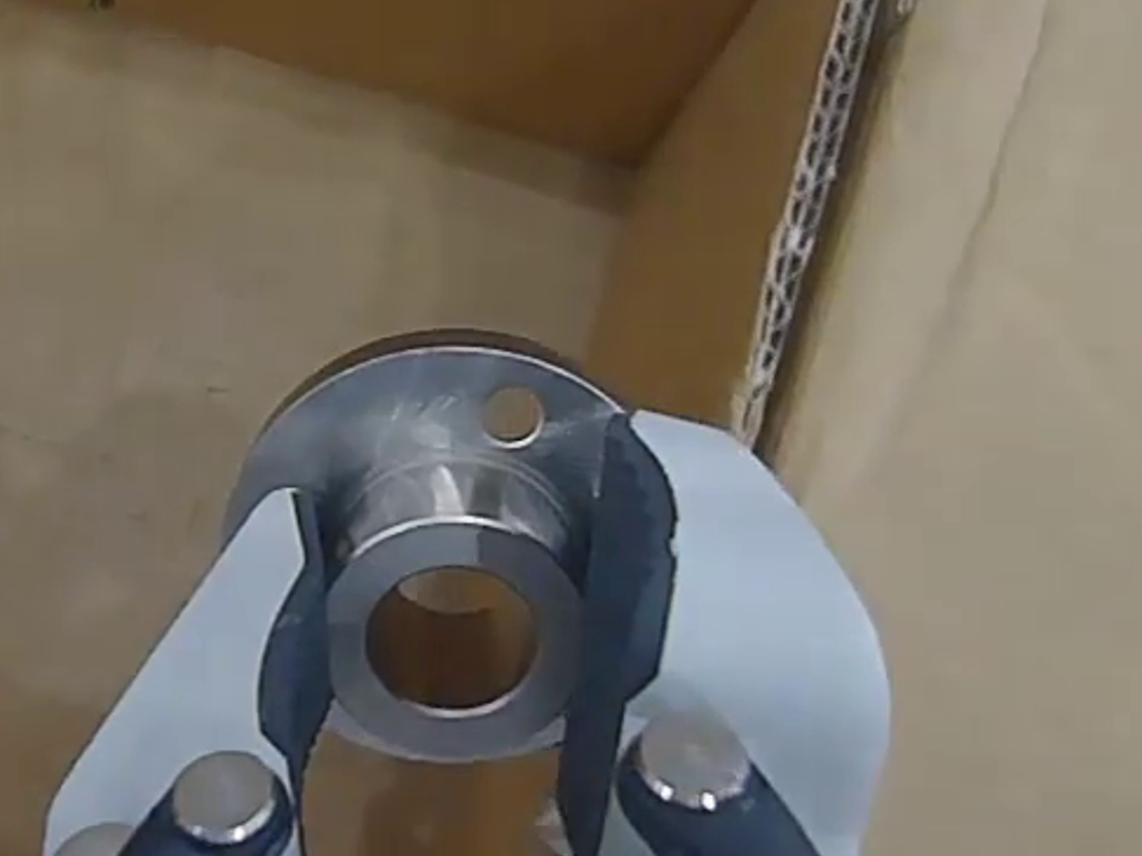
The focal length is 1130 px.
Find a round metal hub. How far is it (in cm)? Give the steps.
Position in the image: (423, 456)
Opposite edges: (375, 750), (445, 336)
Size in the image = sqrt((445 - 375)**2 + (750 - 336)**2) = 420 px
Real size ~ 4.9 cm
Distance from the camera = focal length * real size / size in the image = 1130 * 4.9 / 420 = 13.2 cm
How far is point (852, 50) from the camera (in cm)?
14.8
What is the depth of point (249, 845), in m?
0.085
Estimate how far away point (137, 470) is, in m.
0.294
